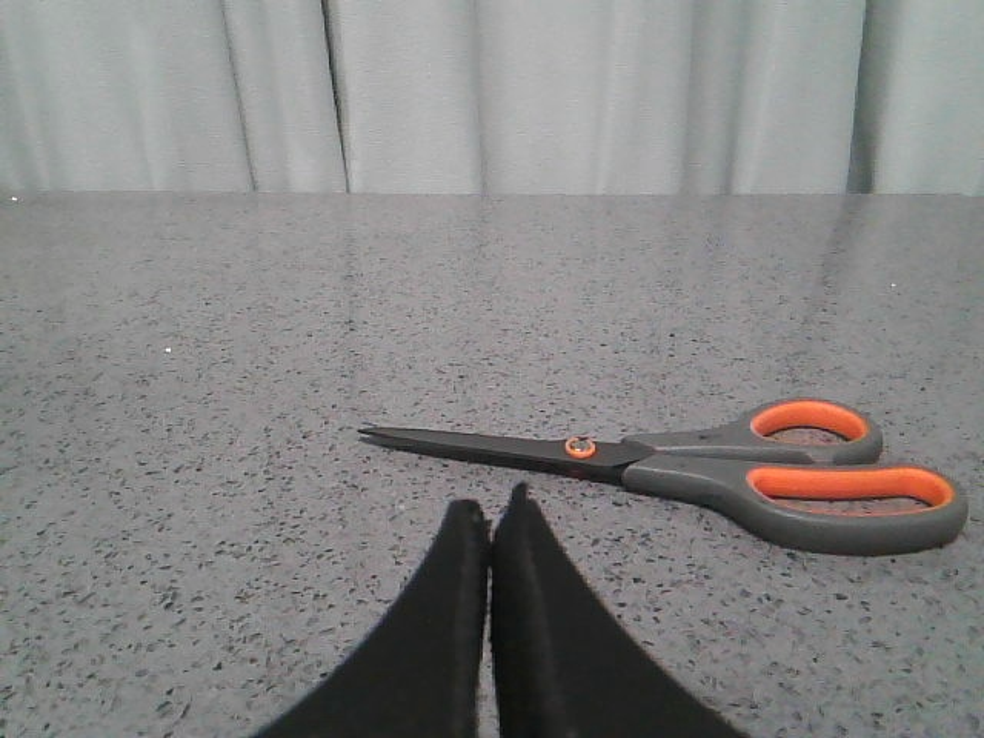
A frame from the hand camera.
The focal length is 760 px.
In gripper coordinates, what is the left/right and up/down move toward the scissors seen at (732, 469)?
It's 8.1 centimeters to the right and 5.6 centimeters down.

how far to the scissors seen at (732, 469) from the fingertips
The scissors seen at (732, 469) are 15.5 centimeters away.

